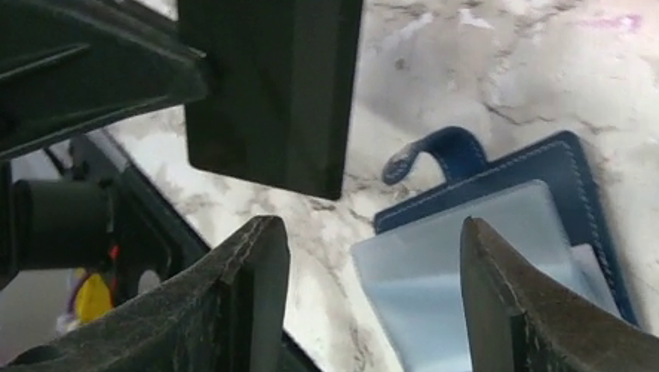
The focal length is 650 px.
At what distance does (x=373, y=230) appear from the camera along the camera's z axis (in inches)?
11.17

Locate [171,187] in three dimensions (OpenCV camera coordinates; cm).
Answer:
(-10.1, 0.0, 43.3)

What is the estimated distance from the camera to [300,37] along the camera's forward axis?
0.581ft

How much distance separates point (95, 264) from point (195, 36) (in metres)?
0.323

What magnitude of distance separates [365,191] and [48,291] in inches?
15.42

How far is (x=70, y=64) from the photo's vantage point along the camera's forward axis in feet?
0.636

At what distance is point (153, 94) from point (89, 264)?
1.004 ft

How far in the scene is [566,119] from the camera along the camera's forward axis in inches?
8.53

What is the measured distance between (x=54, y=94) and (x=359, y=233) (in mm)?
143

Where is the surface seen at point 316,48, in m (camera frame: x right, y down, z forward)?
(-0.003, -0.038, 0.178)

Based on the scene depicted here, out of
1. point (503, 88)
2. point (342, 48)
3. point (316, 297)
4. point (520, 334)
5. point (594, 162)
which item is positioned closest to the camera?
point (520, 334)

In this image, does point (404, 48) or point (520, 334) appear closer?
point (520, 334)

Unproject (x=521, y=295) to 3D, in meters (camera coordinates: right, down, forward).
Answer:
(0.028, 0.016, 0.093)

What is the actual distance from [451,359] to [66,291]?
39.9 cm

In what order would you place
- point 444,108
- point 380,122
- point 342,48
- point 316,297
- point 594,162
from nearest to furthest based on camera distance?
point 342,48 < point 594,162 < point 444,108 < point 380,122 < point 316,297

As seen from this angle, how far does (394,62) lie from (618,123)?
0.108 metres

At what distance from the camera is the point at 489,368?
0.339 ft

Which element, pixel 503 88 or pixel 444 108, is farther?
pixel 444 108

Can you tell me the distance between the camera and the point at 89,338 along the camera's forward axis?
8.4cm

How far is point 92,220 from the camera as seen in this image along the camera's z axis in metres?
0.455

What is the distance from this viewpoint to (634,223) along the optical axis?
19.7cm

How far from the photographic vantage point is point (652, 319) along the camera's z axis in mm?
193

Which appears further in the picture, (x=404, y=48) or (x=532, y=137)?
(x=404, y=48)
